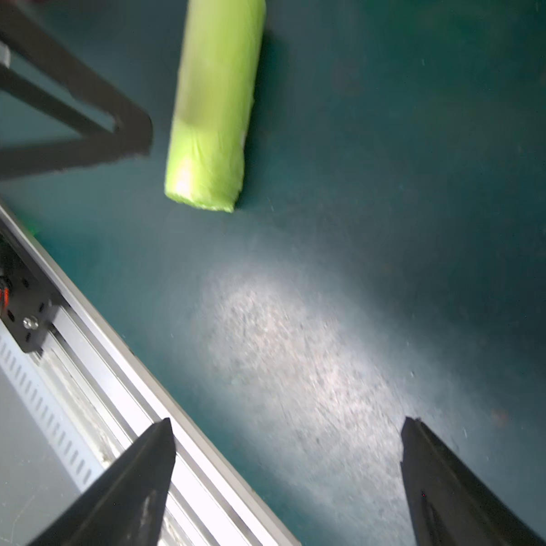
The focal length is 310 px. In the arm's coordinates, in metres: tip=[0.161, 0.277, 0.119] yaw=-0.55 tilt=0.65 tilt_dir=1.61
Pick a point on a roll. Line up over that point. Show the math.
Roll: pixel (213, 108)
Spot straight below the gripper: (352, 364)
Offset right in the picture ≈ -0.078 m
Offset up in the picture ≈ 0.152 m
Picture right, in the arm's axes = (cos(yaw), sin(yaw)) = (cos(-0.55), sin(-0.55)) = (0.853, -0.523)
Picture up, in the arm's axes = (-sin(yaw), cos(yaw)) = (0.523, 0.853)
Move = offset right * picture right + offset up * picture up = -0.078 * (0.853, -0.523) + 0.152 * (0.523, 0.853) = (0.013, 0.170) m
New position = tip + move = (0.161, 0.277) + (0.013, 0.170) = (0.174, 0.447) m
Length of the move = sqrt(0.013^2 + 0.170^2) = 0.170 m
Lined up before moving (within 0.02 m)? 0.170 >= 0.02, so no
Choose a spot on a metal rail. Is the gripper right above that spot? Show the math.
Metal rail: pixel (99, 360)
Spot straight below the gripper: (352, 364)
Offset right in the picture ≈ -0.227 m
Offset up in the picture ≈ -0.017 m
Picture right, in the arm's axes = (cos(yaw), sin(yaw)) = (cos(-0.55), sin(-0.55)) = (0.853, -0.523)
Picture up, in the arm's axes = (-sin(yaw), cos(yaw)) = (0.523, 0.853)
Move = offset right * picture right + offset up * picture up = -0.227 * (0.853, -0.523) + (-0.017) * (0.523, 0.853) = (-0.203, 0.104) m
New position = tip + move = (0.161, 0.277) + (-0.203, 0.104) = (-0.042, 0.381) m
Length of the move = sqrt((-0.203)^2 + 0.104^2) = 0.228 m
Lined up (within 0.02 m)? 0.228 >= 0.02, so no
